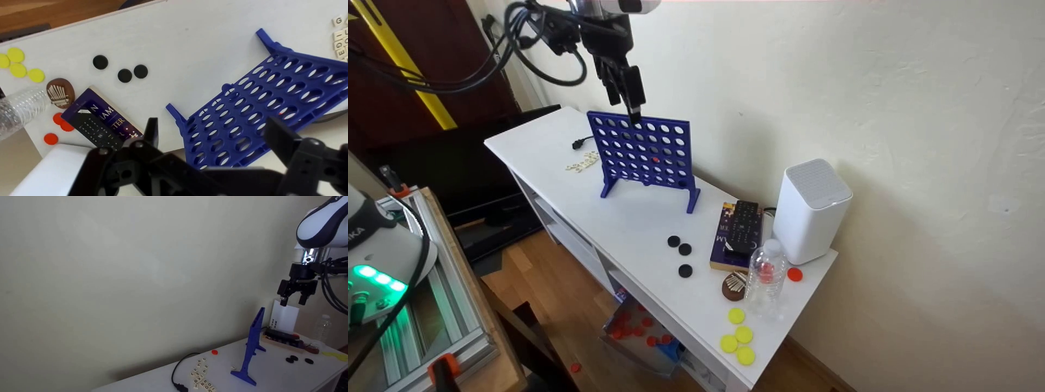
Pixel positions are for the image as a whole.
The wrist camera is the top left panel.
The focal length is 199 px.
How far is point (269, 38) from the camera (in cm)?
42.5
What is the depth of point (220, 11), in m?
0.42
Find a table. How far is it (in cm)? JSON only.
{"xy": [190, 60], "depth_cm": 45.3}
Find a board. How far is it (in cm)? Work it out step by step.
Location: (261, 106)
Edge pixels: (183, 144), (315, 56)
Size in the image = √((315 − 183)² + (144 − 56)²) = 159 px
True size ≈ 25.7 cm
Distance from the camera = focal length × true size / size in the image = 199 × 25.7 / 159 = 32.2 cm
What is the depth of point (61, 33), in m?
0.42
